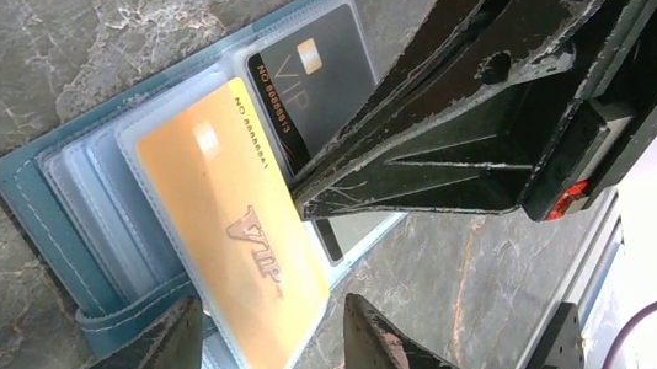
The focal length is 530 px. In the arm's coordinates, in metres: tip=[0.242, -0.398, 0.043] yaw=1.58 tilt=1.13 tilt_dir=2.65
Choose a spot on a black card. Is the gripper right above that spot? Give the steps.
Black card: pixel (310, 70)
Where the gripper would land: (236, 304)
Gap right in the picture ~ 0.041 m
Gap up in the picture ~ 0.082 m
Picture right, in the arm's axes = (cos(yaw), sin(yaw)) = (cos(1.58), sin(1.58)) = (-0.009, 1.000)
Picture up, in the arm's axes = (-sin(yaw), cos(yaw)) = (-1.000, -0.009)
Move = gap right * picture right + gap up * picture up = 0.041 * (-0.009, 1.000) + 0.082 * (-1.000, -0.009) = (-0.082, 0.040) m
Target = tip + move = (0.242, -0.398) + (-0.082, 0.040) = (0.160, -0.358) m
Distance to move = sqrt((-0.082)**2 + 0.040**2) = 0.091 m
Lined up (within 0.02 m)? 0.091 >= 0.02, so no
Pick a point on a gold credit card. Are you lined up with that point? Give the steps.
Gold credit card: pixel (206, 154)
Where the gripper would land: (236, 304)
Gap right in the picture ~ -0.012 m
Gap up in the picture ~ 0.043 m
Picture right, in the arm's axes = (cos(yaw), sin(yaw)) = (cos(1.58), sin(1.58)) = (-0.009, 1.000)
Picture up, in the arm's axes = (-sin(yaw), cos(yaw)) = (-1.000, -0.009)
Move = gap right * picture right + gap up * picture up = -0.012 * (-0.009, 1.000) + 0.043 * (-1.000, -0.009) = (-0.043, -0.012) m
Target = tip + move = (0.242, -0.398) + (-0.043, -0.012) = (0.199, -0.410) m
Distance to move = sqrt((-0.043)**2 + (-0.012)**2) = 0.045 m
Lined up (within 0.02 m)? 0.045 >= 0.02, so no
